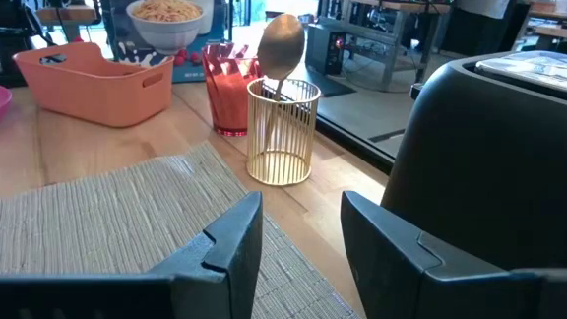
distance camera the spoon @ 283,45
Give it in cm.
29.1 centimetres

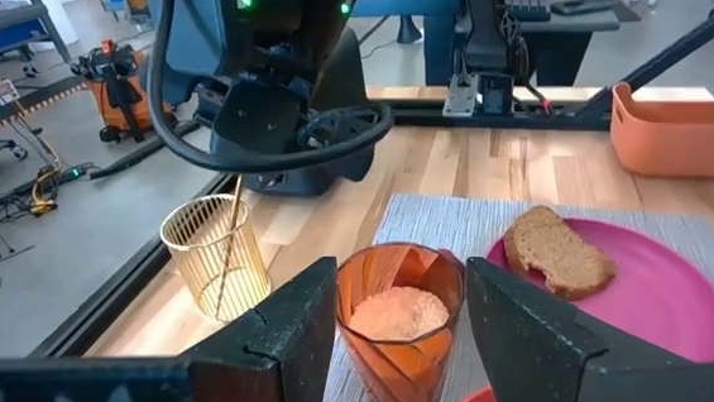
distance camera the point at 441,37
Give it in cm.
100.7 centimetres

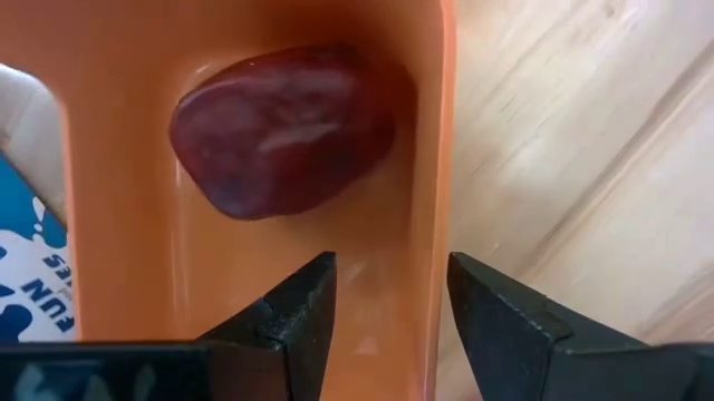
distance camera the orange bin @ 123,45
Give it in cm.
14.5 centimetres

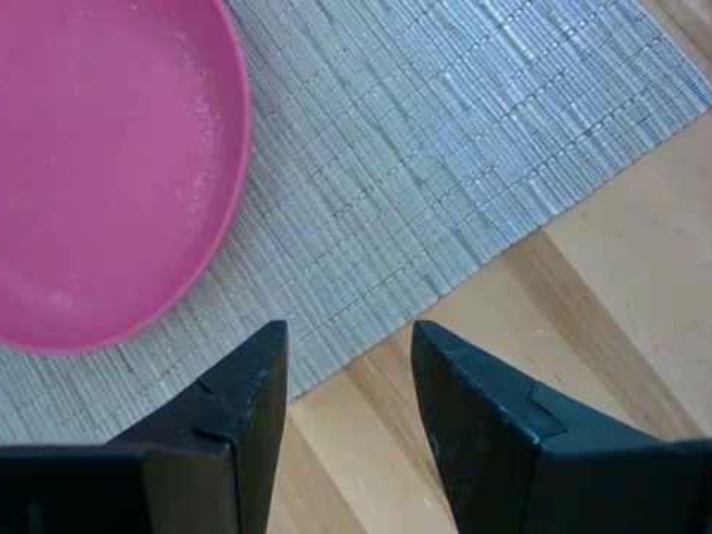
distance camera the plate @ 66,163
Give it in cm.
22.6 centimetres

